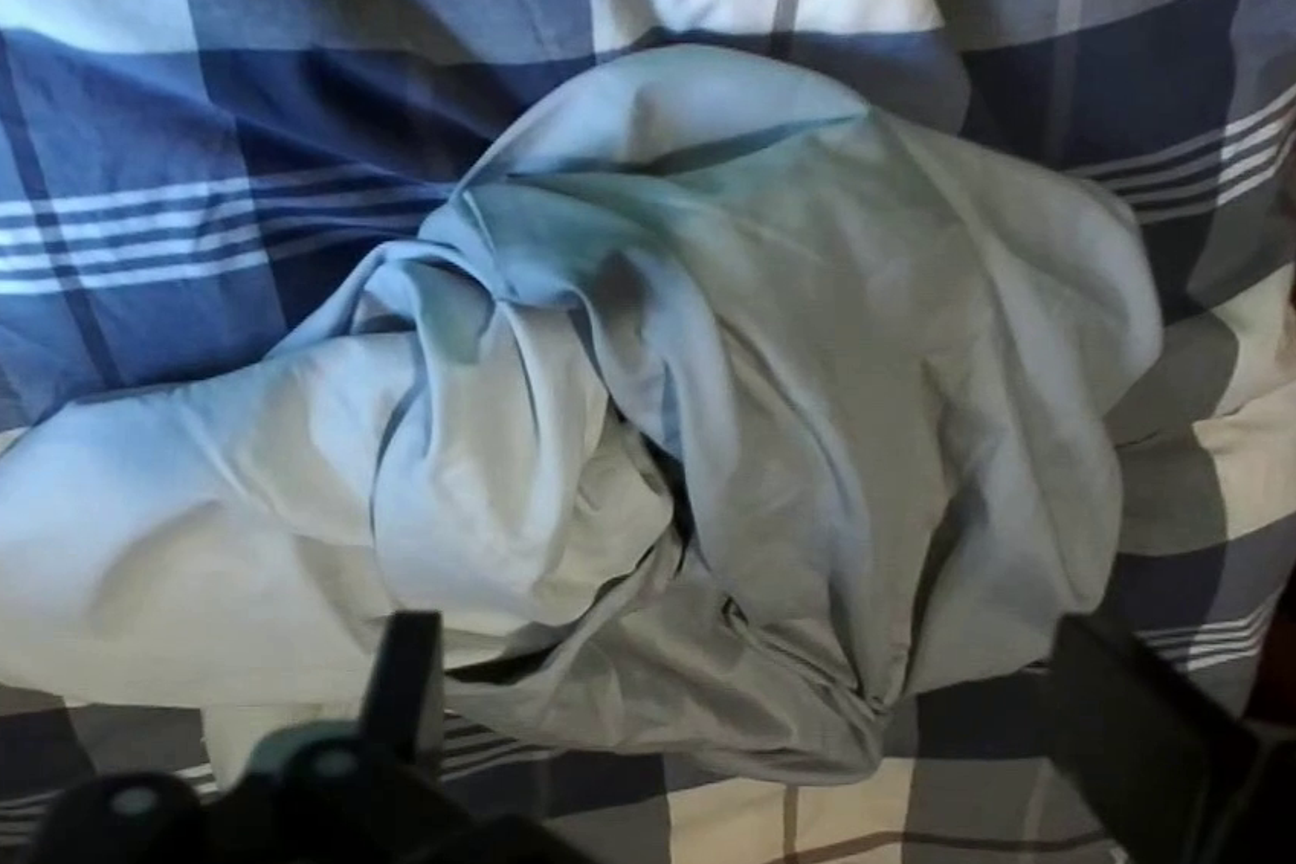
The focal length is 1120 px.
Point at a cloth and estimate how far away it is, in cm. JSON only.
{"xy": [846, 298], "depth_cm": 40.5}
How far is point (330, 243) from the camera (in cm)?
45.8
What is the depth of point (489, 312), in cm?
40.6
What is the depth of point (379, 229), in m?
0.457
